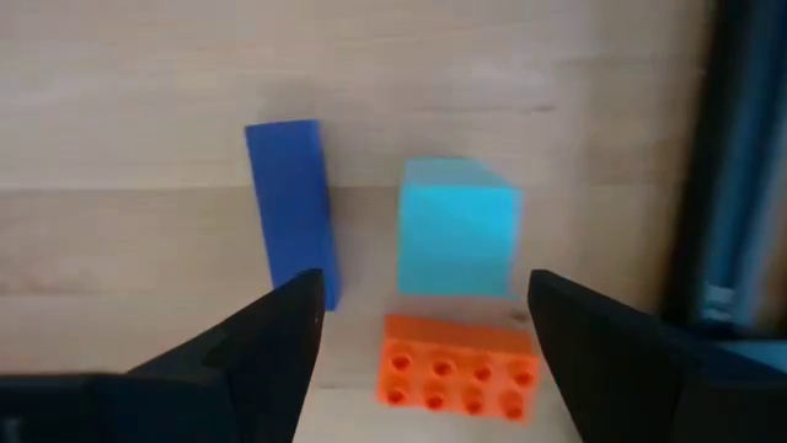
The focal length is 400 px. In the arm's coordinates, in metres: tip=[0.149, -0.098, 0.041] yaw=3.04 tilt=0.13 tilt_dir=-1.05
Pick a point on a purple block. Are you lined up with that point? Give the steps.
Purple block: at (290, 211)
Spot straight below the gripper: (430, 284)
Offset right in the image: about -0.049 m
Offset up in the image: about 0.012 m
Image right, in the arm's axes = (cos(yaw), sin(yaw)) = (cos(3.04), sin(3.04)) = (-0.995, 0.101)
Image up, in the arm's axes = (-sin(yaw), cos(yaw)) = (-0.101, -0.995)
Move = offset right * image right + offset up * image up = -0.049 * (-0.995, 0.101) + 0.012 * (-0.101, -0.995) = (0.048, -0.017) m
Goal = tip + move = (0.149, -0.098) + (0.048, -0.017) = (0.197, -0.115) m
Distance to move = sqrt(0.048^2 + (-0.017)^2) = 0.051 m
Lined up (within 0.02 m)? 0.051 >= 0.02, so no
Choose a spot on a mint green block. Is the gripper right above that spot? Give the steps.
Mint green block: at (454, 243)
Spot straight below the gripper: (430, 284)
Offset right in the image: about 0.006 m
Offset up in the image: about 0.013 m
Image right, in the arm's axes = (cos(yaw), sin(yaw)) = (cos(3.04), sin(3.04)) = (-0.995, 0.101)
Image up, in the arm's axes = (-sin(yaw), cos(yaw)) = (-0.101, -0.995)
Move = offset right * image right + offset up * image up = 0.006 * (-0.995, 0.101) + 0.013 * (-0.101, -0.995) = (-0.007, -0.012) m
Goal = tip + move = (0.149, -0.098) + (-0.007, -0.012) = (0.142, -0.110) m
Distance to move = sqrt((-0.007)^2 + (-0.012)^2) = 0.014 m
Lined up (within 0.02 m)? 0.014 < 0.02, so yes
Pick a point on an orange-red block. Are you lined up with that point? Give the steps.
Orange-red block: at (456, 362)
Spot straight below the gripper: (430, 284)
Offset right in the image: about 0.012 m
Offset up in the image: about -0.046 m
Image right, in the arm's axes = (cos(yaw), sin(yaw)) = (cos(3.04), sin(3.04)) = (-0.995, 0.101)
Image up, in the arm's axes = (-sin(yaw), cos(yaw)) = (-0.101, -0.995)
Move = offset right * image right + offset up * image up = 0.012 * (-0.995, 0.101) + (-0.046) * (-0.101, -0.995) = (-0.007, 0.047) m
Goal = tip + move = (0.149, -0.098) + (-0.007, 0.047) = (0.142, -0.051) m
Distance to move = sqrt((-0.007)^2 + 0.047^2) = 0.048 m
Lined up (within 0.02 m)? 0.048 >= 0.02, so no
